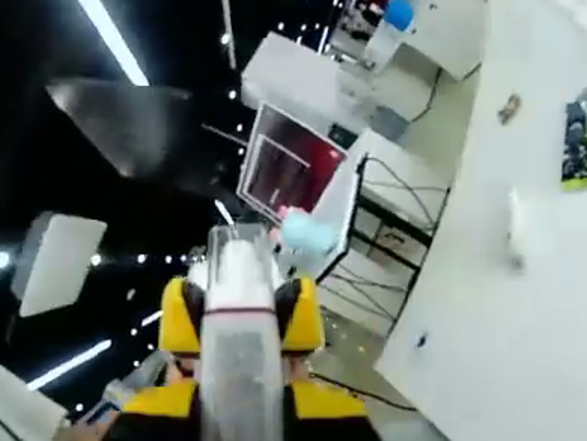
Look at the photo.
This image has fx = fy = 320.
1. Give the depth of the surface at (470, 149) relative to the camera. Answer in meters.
0.557
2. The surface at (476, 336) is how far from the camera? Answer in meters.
0.323
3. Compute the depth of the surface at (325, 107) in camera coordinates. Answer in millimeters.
4267
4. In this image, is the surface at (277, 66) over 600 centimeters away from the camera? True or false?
false
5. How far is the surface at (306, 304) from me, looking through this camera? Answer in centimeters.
12.5
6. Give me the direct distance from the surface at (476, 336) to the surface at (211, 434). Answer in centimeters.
35.8
